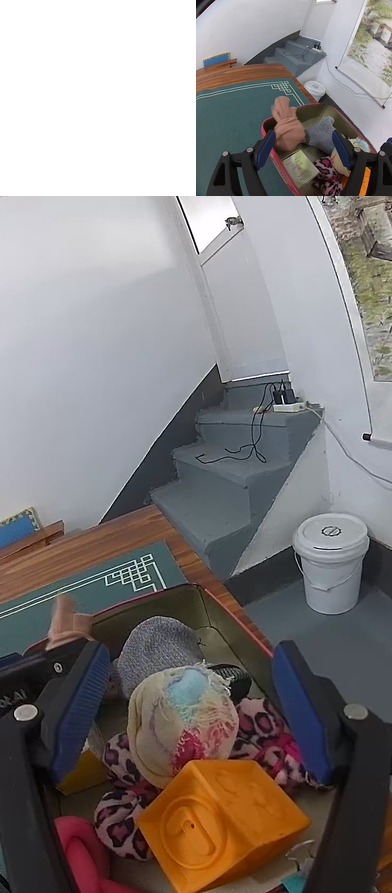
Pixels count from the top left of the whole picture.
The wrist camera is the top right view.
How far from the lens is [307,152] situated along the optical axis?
171 mm

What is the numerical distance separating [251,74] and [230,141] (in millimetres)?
299

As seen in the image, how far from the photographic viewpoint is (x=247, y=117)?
0.692ft

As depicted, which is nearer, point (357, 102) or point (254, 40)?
point (357, 102)

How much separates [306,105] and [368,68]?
0.99 metres

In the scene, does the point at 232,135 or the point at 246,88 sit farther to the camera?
the point at 246,88

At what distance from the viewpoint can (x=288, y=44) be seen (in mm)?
1660

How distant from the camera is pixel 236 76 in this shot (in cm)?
34.9

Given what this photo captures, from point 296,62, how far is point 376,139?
1461mm

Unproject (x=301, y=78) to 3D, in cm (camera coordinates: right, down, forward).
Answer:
(10.7, -29.0, 135.4)

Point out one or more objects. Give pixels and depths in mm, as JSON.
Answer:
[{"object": "desk", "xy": [226, 108], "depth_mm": 213}, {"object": "tin container", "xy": [310, 111], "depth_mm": 219}, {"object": "knotted tan cloth", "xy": [288, 132], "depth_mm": 135}]

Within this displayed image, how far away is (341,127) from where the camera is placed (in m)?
0.20

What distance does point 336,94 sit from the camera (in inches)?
46.89

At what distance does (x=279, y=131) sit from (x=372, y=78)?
1.06 m

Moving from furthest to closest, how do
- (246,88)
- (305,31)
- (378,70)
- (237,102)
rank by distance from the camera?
(305,31) → (378,70) → (246,88) → (237,102)

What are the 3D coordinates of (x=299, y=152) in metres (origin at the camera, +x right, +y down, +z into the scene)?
(0.007, 0.084, 0.125)

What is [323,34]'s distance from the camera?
1.22m

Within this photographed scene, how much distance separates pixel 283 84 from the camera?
35.3 centimetres
